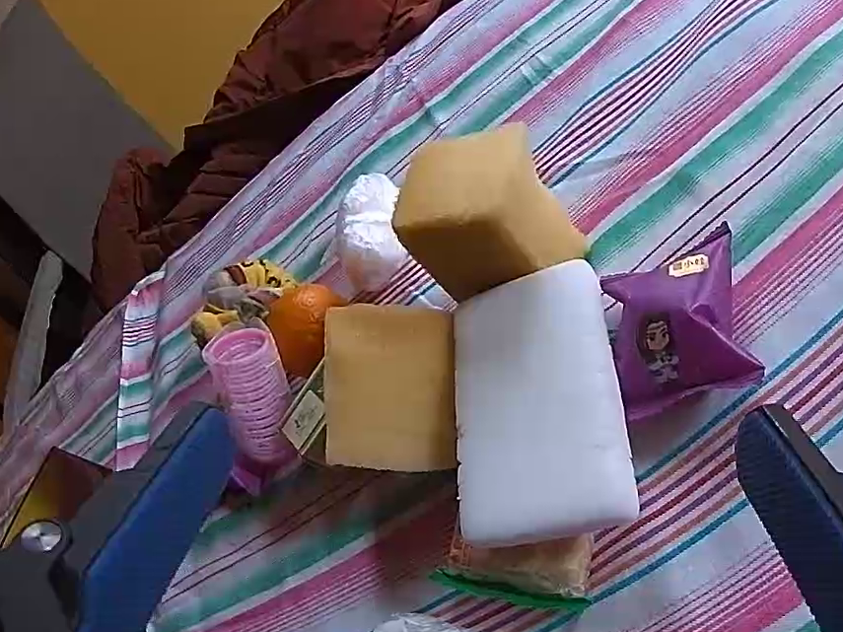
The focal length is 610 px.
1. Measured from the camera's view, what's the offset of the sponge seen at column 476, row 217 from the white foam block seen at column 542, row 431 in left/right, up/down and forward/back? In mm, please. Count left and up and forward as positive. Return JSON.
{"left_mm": 21, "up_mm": 68, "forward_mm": 25}
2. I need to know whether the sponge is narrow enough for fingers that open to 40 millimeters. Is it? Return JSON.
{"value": false}
